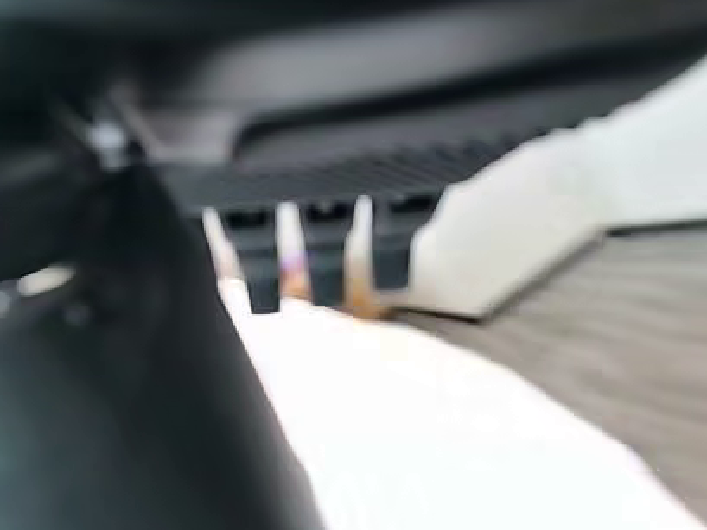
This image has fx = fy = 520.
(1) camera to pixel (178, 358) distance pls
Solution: 6.4cm from the camera.
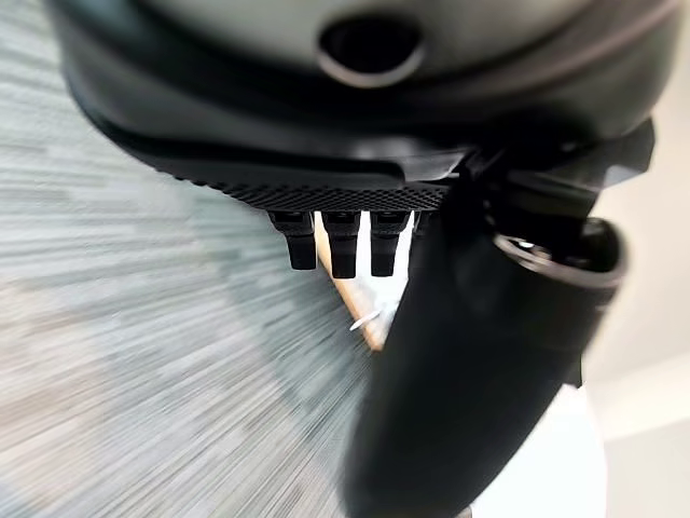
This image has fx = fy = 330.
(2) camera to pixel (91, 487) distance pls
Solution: 51.8cm from the camera.
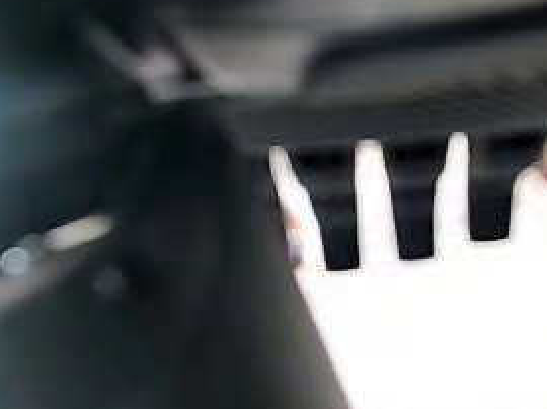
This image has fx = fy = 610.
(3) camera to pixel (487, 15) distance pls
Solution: 5.8cm from the camera.
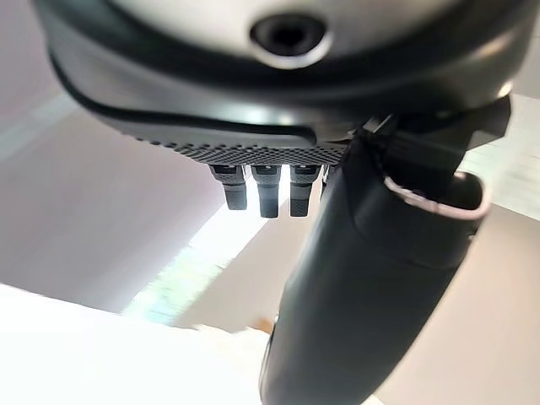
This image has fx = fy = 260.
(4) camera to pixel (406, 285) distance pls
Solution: 7.0cm from the camera.
